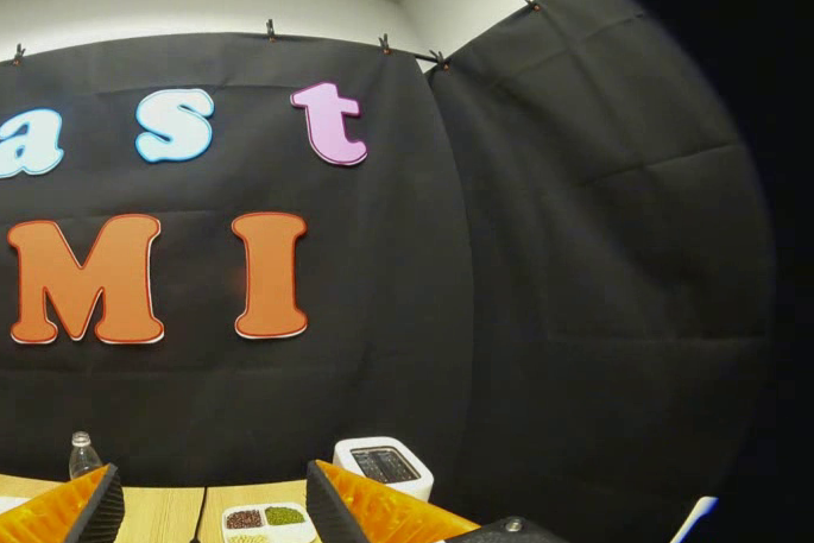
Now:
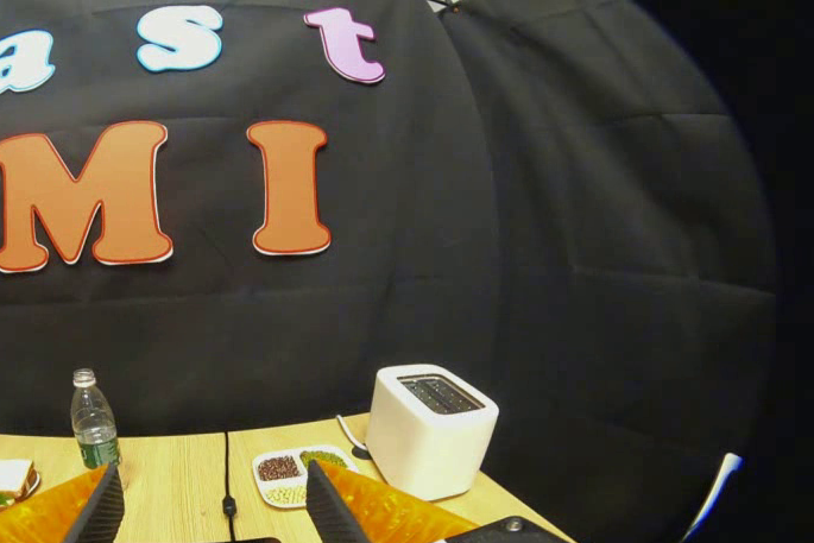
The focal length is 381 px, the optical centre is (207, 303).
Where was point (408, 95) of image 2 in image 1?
[389, 172]
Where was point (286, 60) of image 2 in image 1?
[272, 145]
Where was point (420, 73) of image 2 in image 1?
[402, 146]
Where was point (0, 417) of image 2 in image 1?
[9, 463]
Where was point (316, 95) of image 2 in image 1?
[299, 180]
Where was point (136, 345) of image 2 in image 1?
[130, 410]
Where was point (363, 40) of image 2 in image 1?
[347, 118]
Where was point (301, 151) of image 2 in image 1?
[281, 242]
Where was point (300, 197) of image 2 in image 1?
[279, 286]
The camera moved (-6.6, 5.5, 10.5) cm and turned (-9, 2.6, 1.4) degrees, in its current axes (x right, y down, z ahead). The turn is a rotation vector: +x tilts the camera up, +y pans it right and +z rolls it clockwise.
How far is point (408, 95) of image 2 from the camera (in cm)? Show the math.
In image 1: (389, 172)
Lens distortion: too large to triangulate
Estimated depth: about 68.7 cm
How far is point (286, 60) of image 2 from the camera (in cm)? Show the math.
In image 1: (272, 145)
Lens distortion: too large to triangulate
Estimated depth: about 65.7 cm
